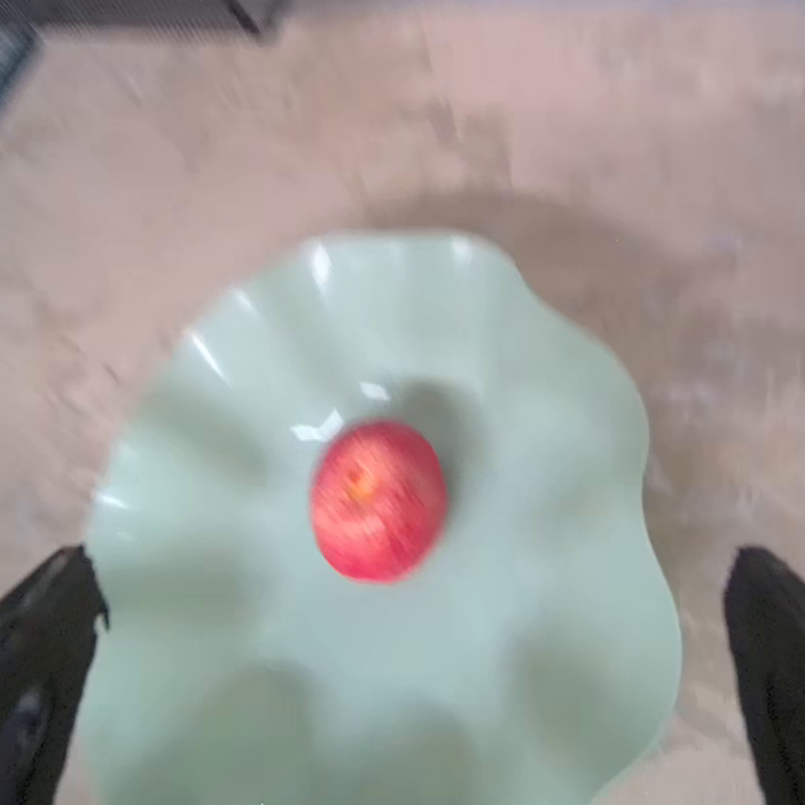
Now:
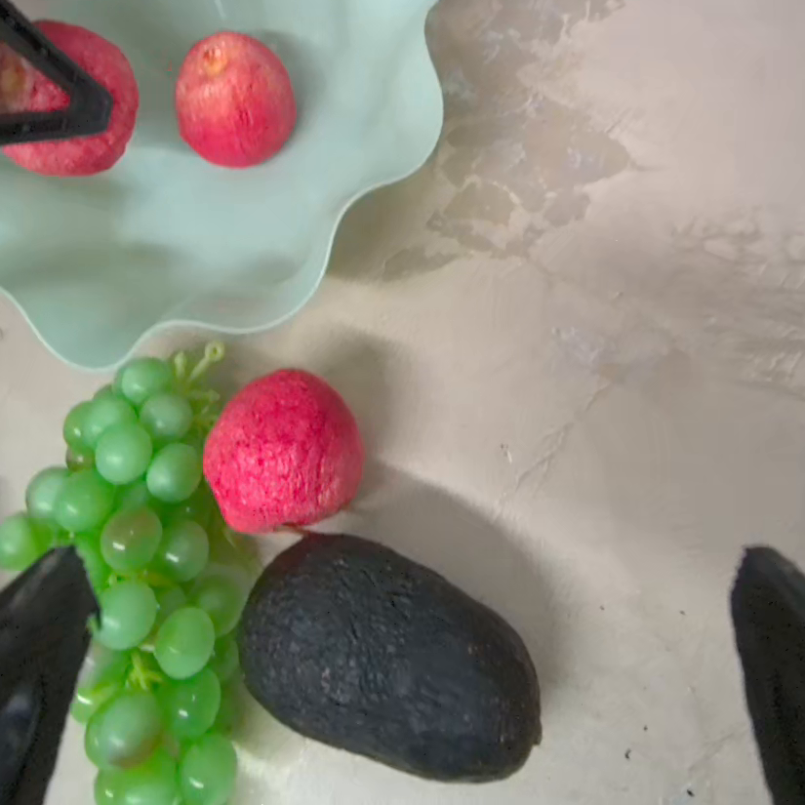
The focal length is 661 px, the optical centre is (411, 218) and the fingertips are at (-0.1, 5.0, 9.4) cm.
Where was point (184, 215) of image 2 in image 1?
[323, 644]
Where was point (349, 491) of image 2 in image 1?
out of view
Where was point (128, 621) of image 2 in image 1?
out of view
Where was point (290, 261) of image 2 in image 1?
[469, 735]
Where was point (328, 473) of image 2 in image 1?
out of view
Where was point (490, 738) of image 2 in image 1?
out of view
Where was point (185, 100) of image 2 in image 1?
[330, 532]
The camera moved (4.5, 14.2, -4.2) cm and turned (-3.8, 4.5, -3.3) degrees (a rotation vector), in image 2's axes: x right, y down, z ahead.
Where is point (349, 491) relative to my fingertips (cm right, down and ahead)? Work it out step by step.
In image 1: out of view, so can't triangulate
Depth ≈ 23.0 cm
Right of the camera ≈ -2.2 cm
Down from the camera ≈ 8.9 cm
Offset = (right, down, depth) − fingertips = (-2.2, 8.9, 23.0) − (-0.1, 5.0, 9.4) = (-2.1, 3.9, 13.6) cm
Between the fingers? no
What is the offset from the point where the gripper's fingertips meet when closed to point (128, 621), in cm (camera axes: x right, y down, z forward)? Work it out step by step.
In image 1: out of view, so can't triangulate
Depth ≈ 20.4 cm
Right of the camera ≈ -8.8 cm
Down from the camera ≈ 11.6 cm
Offset = (right, down, depth) − fingertips = (-8.8, 11.6, 20.4) − (-0.1, 5.0, 9.4) = (-8.7, 6.6, 11.0) cm
Between the fingers? no
